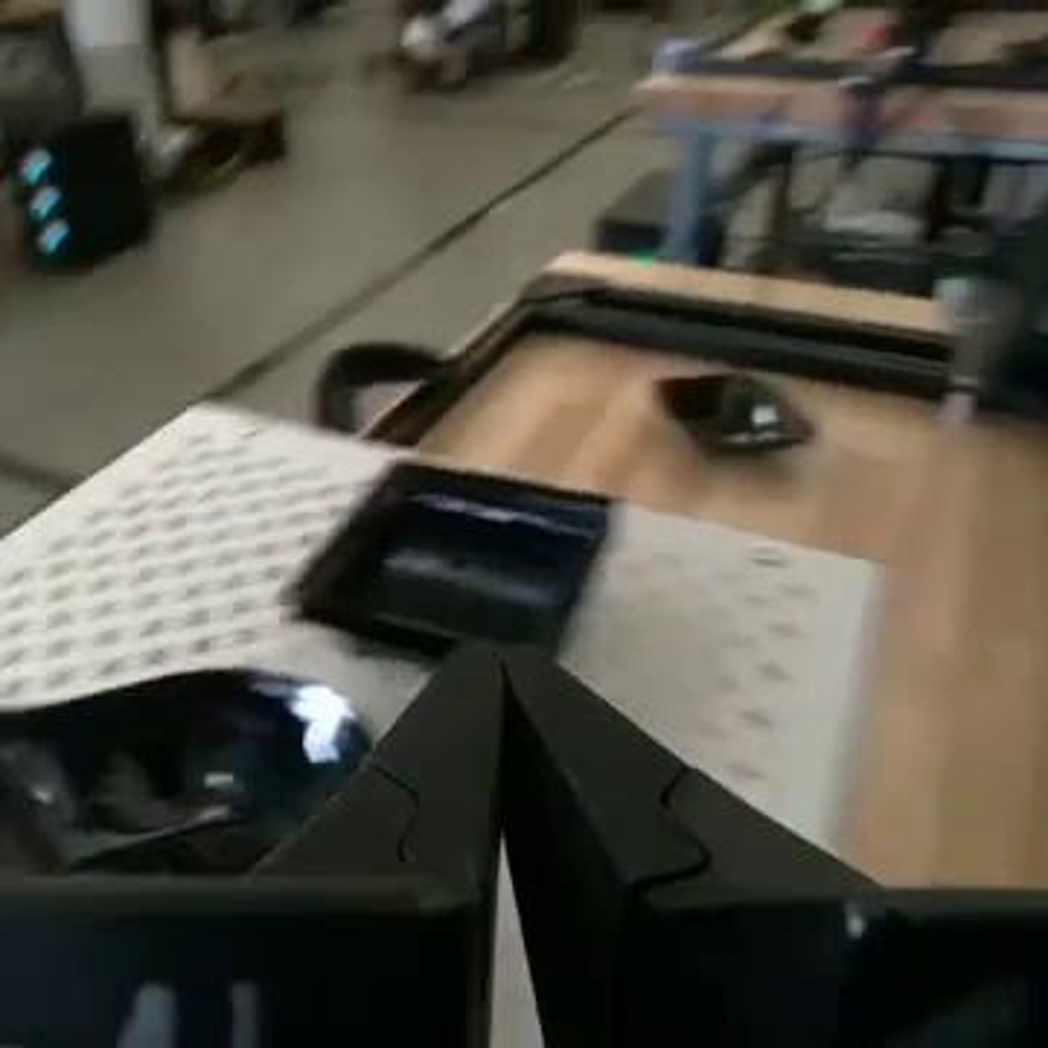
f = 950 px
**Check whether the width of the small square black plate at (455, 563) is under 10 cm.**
Yep.

